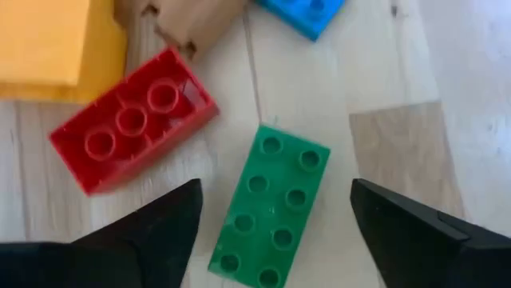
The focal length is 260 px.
Prompt: Suppose the wrist-camera picture is spun 180 degrees. Of the red block at 158,106 or the green block at 274,197, which ends up closer to the image's bottom?
Response: The red block.

Prompt: Starting at the red block at 158,106 in the picture, which direction, left or right, leads horizontally to the green block at 274,197?
Response: Right.

Prompt: Suppose a detector swapped the horizontal pixel positions of the red block at 158,106 and the green block at 274,197, with x growing rightward. Would the x-value it gives the red block at 158,106 be too small or too large?
Response: Too large.

